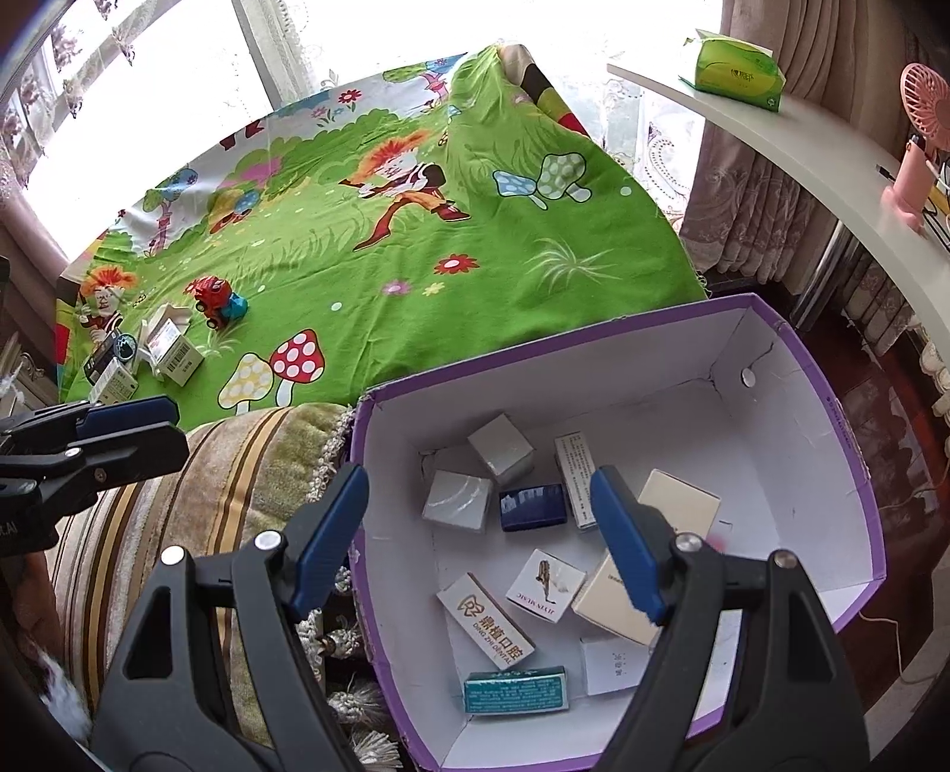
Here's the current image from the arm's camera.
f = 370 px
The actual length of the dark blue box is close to 49 millimetres.
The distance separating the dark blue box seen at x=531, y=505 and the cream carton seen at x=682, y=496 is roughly 113 millimetres.
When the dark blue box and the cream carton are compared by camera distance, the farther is the dark blue box.
